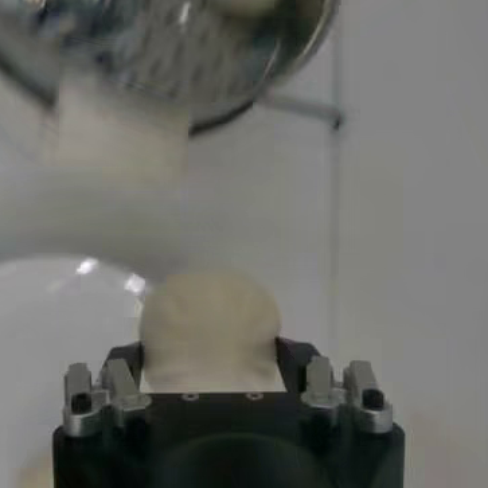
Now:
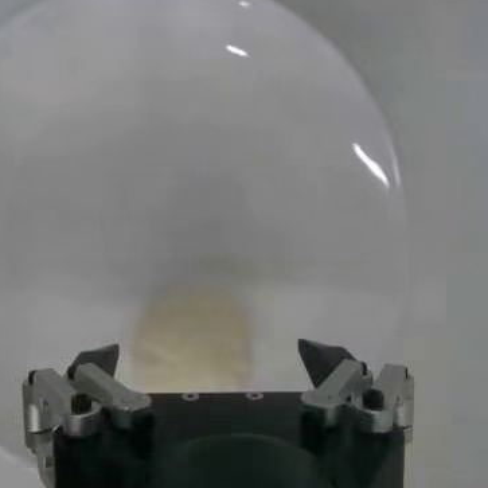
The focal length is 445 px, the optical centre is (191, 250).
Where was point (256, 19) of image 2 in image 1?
[102, 274]
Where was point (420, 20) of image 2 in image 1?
[225, 253]
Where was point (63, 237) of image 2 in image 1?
out of view
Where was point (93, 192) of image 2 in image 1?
out of view
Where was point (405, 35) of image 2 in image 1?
[215, 264]
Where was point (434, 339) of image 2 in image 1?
hidden
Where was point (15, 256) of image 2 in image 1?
out of view
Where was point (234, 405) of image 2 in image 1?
on the gripper
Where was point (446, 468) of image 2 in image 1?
out of view
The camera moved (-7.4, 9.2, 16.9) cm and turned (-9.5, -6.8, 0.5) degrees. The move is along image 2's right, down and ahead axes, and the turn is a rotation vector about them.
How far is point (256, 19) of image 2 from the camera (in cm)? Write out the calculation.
Same point in image 1: (102, 274)
Lens distortion: small
Without the rotation = (102, 274) rotated by (9.5, 6.8, -0.5) degrees = (156, 201)
Parallax in y = 201 − 19 = 182 px
Pixels from centre = 201 − 250 = -49 px
Depth = (focal length × move down − pixels from centre × move ahead) / parallax = (445 × 9.2 − (-49) × 16.9) / 182 = (4094 − (-828.1)) / 182 = 4922.1 / 182 = 27.0 cm
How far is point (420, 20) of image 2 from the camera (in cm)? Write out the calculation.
Same point in image 1: (225, 253)
Lens distortion: small
Without the rotation = (225, 253) rotated by (9.5, 6.8, -0.5) degrees = (279, 177)
Parallax in y = 177 − 20 = 157 px
Pixels from centre = 177 − 250 = -73 px
Depth = (focal length × move down − pixels from centre × move ahead) / parallax = (445 × 9.2 − (-73) × 16.9) / 157 = (4094 − (-1233.7)) / 157 = 5327.7 / 157 = 33.9 cm
